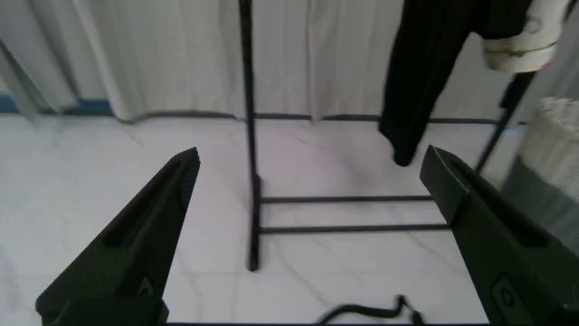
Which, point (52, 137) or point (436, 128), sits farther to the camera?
point (436, 128)

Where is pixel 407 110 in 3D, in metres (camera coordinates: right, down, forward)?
(0.301, -0.136, 0.741)

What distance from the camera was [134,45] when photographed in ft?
4.48

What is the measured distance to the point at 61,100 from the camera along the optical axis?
1.39m

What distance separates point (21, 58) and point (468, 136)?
209.5 centimetres

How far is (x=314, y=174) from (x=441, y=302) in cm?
64.6

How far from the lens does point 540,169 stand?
73.6cm

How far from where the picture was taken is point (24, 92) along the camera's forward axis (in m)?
1.26

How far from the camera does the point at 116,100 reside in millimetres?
1409

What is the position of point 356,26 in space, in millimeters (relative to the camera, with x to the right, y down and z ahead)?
(327, -654, 1398)

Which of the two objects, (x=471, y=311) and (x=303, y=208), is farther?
(x=303, y=208)

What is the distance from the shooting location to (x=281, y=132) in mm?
1508

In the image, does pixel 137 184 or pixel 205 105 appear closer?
pixel 137 184

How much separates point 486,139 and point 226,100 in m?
1.38

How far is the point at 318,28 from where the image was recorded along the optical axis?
1.37m

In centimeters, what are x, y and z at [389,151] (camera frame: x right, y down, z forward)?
(47.8, -5.9, 139.3)

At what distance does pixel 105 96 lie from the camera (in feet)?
4.91

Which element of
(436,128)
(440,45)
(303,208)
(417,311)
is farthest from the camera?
(436,128)

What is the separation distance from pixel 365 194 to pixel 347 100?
623 mm

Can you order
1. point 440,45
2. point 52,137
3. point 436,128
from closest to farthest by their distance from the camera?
1. point 440,45
2. point 52,137
3. point 436,128

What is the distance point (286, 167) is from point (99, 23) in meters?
0.98

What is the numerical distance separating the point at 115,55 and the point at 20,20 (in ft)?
1.07

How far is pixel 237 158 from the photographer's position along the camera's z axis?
1.33m
